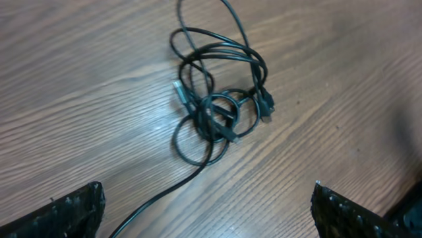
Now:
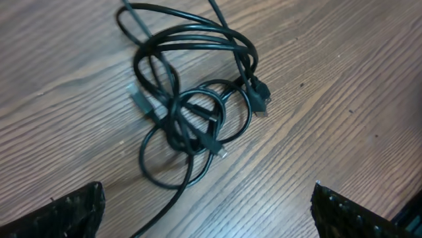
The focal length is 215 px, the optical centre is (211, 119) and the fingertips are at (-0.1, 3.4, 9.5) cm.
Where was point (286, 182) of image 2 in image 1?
[284, 178]
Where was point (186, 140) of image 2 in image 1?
[211, 128]
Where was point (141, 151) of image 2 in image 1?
[174, 135]
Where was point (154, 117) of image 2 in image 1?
[189, 108]
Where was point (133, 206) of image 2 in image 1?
[160, 180]
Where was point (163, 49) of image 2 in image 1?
[204, 57]
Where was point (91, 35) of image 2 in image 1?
[147, 48]
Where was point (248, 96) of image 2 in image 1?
[258, 102]
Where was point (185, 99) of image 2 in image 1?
[211, 100]
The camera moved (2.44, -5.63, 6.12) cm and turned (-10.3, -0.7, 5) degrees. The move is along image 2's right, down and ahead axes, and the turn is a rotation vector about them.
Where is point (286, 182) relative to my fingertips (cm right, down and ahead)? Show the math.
Same point in image 1: (284, 178)
Lens distortion: small
Without the rotation = (284, 178) rotated by (10.3, 0.7, -5) degrees = (288, 132)
Disparity in y = 132 − 182 = -50 px
Pixels from centre = 132 − 119 = 13 px
Depth = (focal length × move down − pixels from centre × move ahead) ÷ disparity = (215 × (-5.63) − 13 × 6.12) ÷ (-50) = (-1210.45 − 79.56) ÷ (-50) = -1290.01 ÷ (-50) = 25.8 cm
Right of the camera = (x − centre x) × depth ÷ focal length = (286 − 211) × 25.8 ÷ 215 = 9.0 cm
Down from the camera = (y − centre y) × depth ÷ focal length = (182 − 119) × 25.8 ÷ 215 = 7.6 cm
From the fingertips = (right, down, depth) − fingertips = (9.0, 7.6, 25.8) − (-0.1, 3.4, 9.5) = (9.1, 4.2, 16.3) cm
Between the fingers? no
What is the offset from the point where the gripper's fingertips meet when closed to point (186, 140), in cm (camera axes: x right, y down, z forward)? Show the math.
Same point in image 1: (211, 128)
Lens distortion: small
Without the rotation = (211, 128) rotated by (10.3, 0.7, -5) degrees = (213, 89)
Disparity in y = 89 − 140 = -51 px
Pixels from centre = 89 − 119 = -30 px
Depth = (focal length × move down − pixels from centre × move ahead) ÷ disparity = (215 × (-5.63) − (-30) × 6.12) ÷ (-51) = (-1210.45 − (-183.6)) ÷ (-51) = -1026.85 ÷ (-51) = 20.1 cm
Right of the camera = (x − centre x) × depth ÷ focal length = (186 − 211) × 20.1 ÷ 215 = -2.3 cm
Down from the camera = (y − centre y) × depth ÷ focal length = (140 − 119) × 20.1 ÷ 215 = 2.0 cm
From the fingertips = (right, down, depth) − fingertips = (-2.3, 2.0, 20.1) − (-0.1, 3.4, 9.5) = (-2.2, -1.4, 10.6) cm
Between the fingers? no
